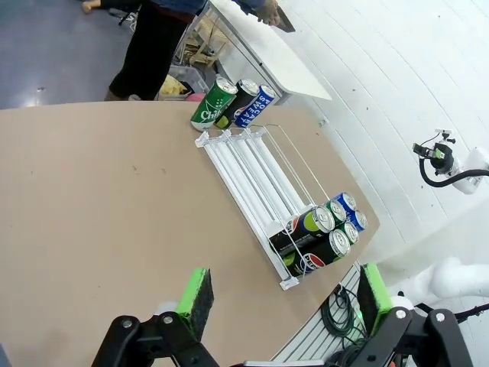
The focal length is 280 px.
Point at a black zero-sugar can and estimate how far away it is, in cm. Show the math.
Location: (313, 225)
Edges: (295, 217), (309, 243)
Apparent size = √((309 - 295)² + (243 - 217)²) = 30 px
Actual size ≈ 5.6 cm
Depth = focal length · actual size / apparent size = 280 · 5.6 / 30 = 52.3 cm
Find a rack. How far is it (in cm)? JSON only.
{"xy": [267, 189], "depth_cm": 67.3}
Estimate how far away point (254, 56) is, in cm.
120.6
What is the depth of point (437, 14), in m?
1.25
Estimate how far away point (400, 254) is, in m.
1.76
